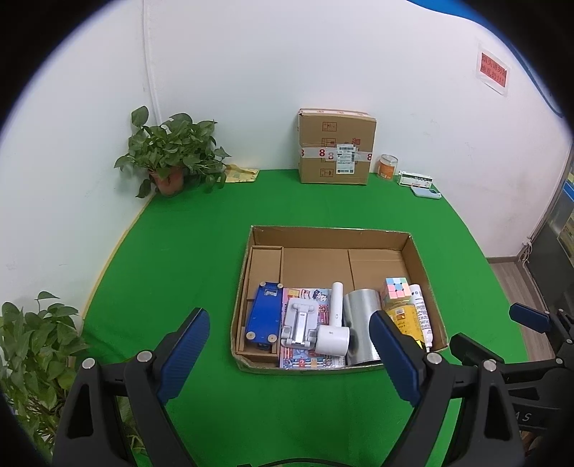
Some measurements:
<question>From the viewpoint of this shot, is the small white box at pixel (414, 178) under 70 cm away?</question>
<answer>No.</answer>
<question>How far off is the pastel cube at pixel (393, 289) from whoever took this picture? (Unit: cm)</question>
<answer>43.6 cm or so.</answer>
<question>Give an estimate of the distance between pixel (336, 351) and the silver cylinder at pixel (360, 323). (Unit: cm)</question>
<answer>7.2 cm</answer>
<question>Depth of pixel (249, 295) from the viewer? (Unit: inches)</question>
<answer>18.1 in from the camera.</answer>
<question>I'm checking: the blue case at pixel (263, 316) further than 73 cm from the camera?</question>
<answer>No.</answer>
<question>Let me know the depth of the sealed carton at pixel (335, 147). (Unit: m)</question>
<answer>About 0.756 m.</answer>
